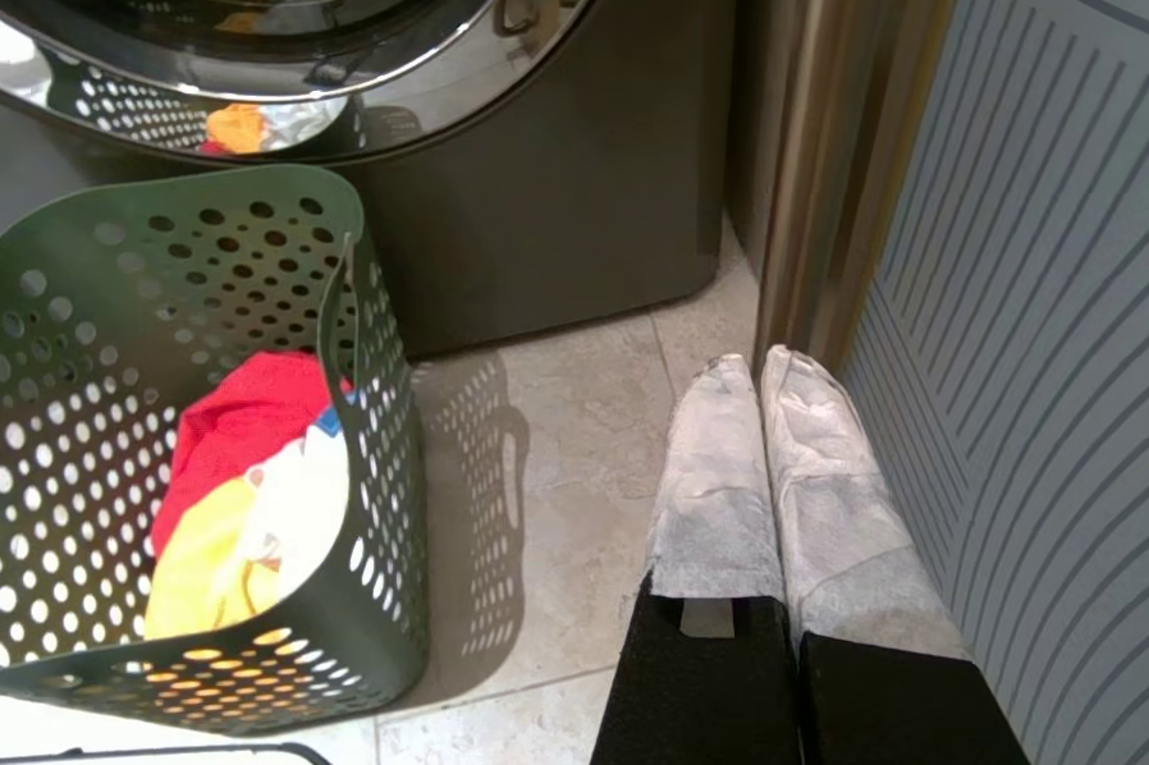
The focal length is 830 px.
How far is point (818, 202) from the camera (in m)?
0.280
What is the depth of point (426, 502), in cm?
82.4
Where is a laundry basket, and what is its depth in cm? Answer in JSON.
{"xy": [159, 278], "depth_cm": 69.4}
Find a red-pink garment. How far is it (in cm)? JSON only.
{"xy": [256, 412], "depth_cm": 76.0}
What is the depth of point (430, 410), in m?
0.882
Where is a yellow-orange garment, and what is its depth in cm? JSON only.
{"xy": [210, 585], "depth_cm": 67.2}
